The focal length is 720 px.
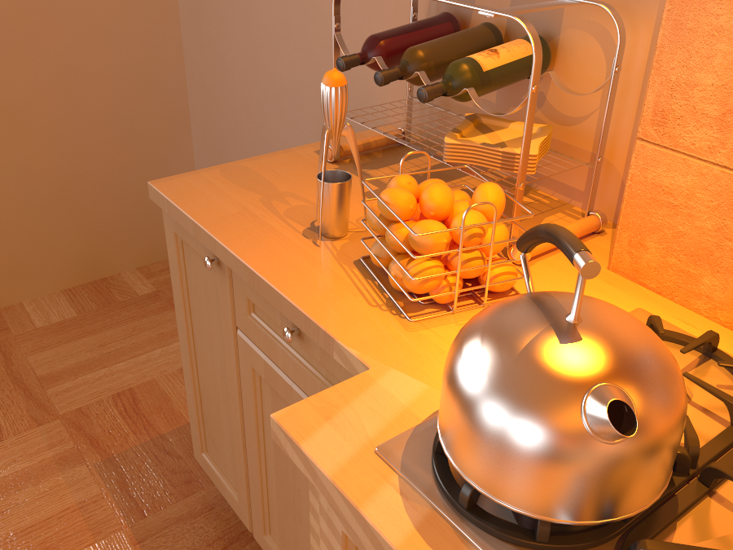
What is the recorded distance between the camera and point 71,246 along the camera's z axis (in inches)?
105

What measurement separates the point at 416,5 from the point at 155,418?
1374 mm

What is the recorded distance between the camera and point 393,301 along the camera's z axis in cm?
107

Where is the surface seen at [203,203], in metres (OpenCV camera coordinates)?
(-0.31, -0.13, 1.35)

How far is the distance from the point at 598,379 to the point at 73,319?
2.28 meters

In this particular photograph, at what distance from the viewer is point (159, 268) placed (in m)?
2.87

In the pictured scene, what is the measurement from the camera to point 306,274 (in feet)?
3.72

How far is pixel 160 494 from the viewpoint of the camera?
188 centimetres

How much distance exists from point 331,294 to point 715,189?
0.56 m

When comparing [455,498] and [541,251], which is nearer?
[455,498]

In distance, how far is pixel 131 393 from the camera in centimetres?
222

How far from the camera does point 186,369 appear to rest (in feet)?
5.44

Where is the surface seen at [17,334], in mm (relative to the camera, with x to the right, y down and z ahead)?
(-1190, 202, 2466)

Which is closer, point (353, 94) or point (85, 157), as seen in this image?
point (353, 94)

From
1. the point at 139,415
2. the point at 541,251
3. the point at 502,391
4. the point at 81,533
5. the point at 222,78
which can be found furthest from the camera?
the point at 222,78

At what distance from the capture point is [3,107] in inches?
91.4

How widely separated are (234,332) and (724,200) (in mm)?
845

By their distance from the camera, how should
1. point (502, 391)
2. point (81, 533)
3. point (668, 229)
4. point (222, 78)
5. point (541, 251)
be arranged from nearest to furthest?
1. point (502, 391)
2. point (668, 229)
3. point (541, 251)
4. point (81, 533)
5. point (222, 78)

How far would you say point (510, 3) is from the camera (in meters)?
1.36

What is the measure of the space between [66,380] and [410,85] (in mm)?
1452

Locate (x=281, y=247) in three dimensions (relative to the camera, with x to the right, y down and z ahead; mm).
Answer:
(-143, -47, 1209)

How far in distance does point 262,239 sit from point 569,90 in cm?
59
